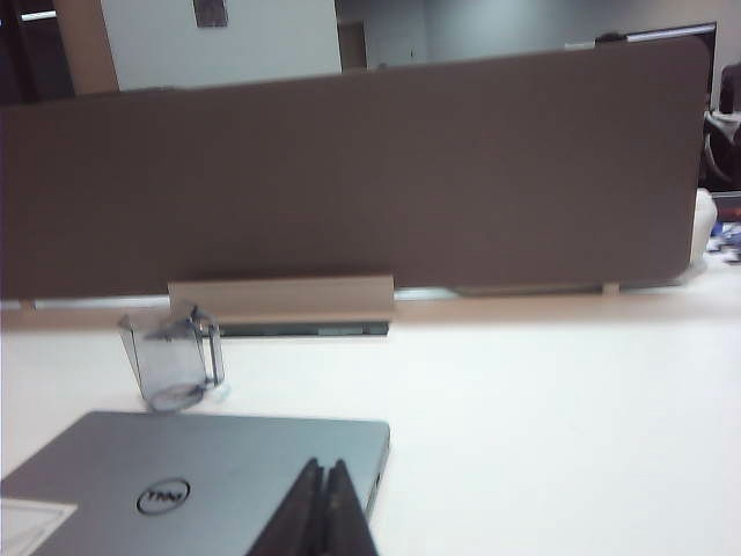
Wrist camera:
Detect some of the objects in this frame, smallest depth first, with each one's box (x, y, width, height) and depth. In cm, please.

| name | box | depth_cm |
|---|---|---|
| white paper | [0, 498, 76, 58] | 39.8 |
| gray dell laptop | [1, 412, 388, 144] | 43.7 |
| clear plastic pitcher | [119, 306, 104, 105] | 56.0 |
| dark gray desk divider | [1, 38, 706, 261] | 71.8 |

